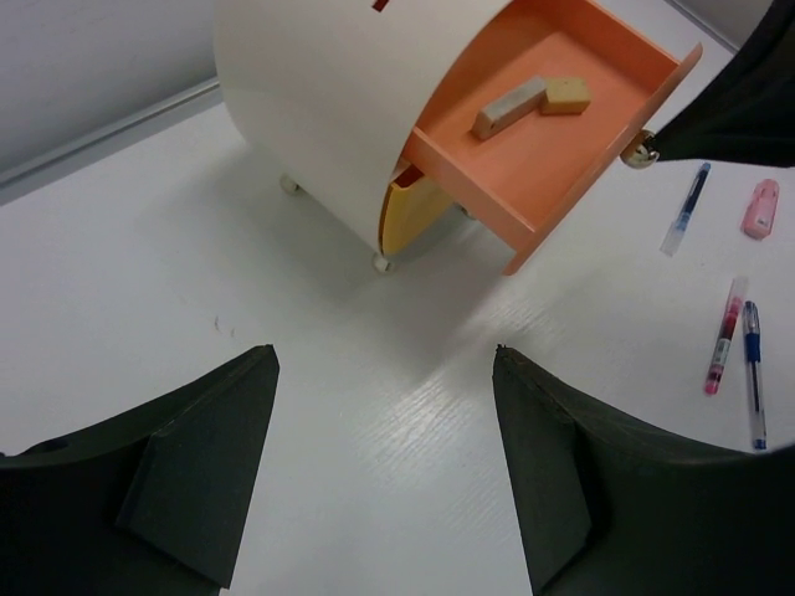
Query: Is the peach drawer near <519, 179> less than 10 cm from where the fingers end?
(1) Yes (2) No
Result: (2)
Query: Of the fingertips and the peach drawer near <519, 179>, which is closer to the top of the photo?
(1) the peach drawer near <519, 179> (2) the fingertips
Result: (1)
